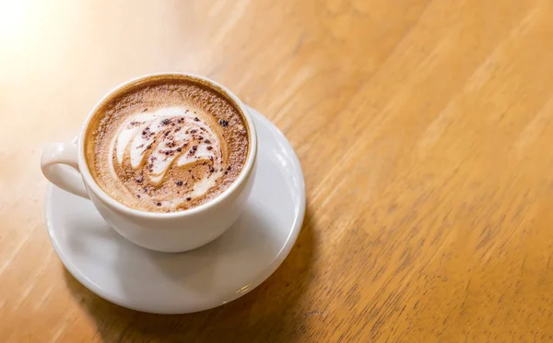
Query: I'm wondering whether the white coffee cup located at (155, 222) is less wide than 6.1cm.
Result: Nope
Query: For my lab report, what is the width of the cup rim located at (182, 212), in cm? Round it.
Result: 10cm
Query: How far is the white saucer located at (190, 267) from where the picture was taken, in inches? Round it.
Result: 19in
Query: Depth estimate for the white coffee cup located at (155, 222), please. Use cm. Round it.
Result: 46cm
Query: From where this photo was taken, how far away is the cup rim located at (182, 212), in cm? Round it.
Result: 46cm
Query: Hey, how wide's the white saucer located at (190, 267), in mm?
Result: 138mm
